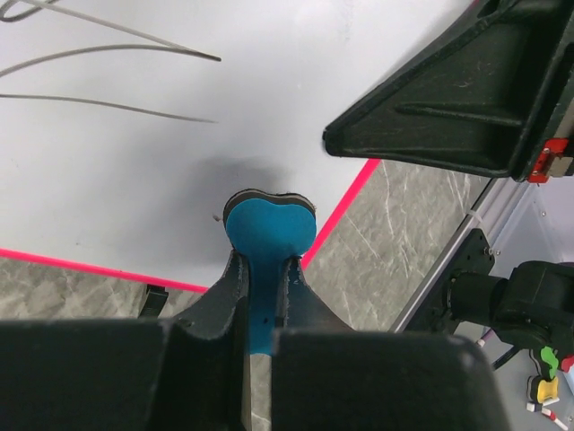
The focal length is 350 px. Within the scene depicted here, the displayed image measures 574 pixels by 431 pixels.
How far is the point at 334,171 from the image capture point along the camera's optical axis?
0.174 metres

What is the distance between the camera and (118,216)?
0.198 meters

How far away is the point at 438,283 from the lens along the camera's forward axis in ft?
1.470

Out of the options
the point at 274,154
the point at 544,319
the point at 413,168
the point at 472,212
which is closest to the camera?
the point at 274,154

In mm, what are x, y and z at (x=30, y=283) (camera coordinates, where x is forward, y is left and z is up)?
(229, 169, -43)

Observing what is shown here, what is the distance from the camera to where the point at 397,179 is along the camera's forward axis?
417 millimetres

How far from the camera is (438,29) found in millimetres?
134

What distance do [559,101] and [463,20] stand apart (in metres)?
0.045

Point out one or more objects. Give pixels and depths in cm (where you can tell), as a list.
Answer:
- blue eraser (267, 235): 12.8 cm
- whiteboard (179, 171)

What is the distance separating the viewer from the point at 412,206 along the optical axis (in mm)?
431

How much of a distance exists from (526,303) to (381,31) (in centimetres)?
33.6

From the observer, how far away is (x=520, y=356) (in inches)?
22.83

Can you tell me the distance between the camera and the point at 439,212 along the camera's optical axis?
0.460m

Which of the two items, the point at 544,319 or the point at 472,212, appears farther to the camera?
the point at 472,212

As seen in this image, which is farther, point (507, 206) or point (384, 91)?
point (507, 206)

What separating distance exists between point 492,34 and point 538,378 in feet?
2.252

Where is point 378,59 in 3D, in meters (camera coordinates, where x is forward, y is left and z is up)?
(0.140, -0.037, 0.063)

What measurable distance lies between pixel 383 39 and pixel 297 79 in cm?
3.6
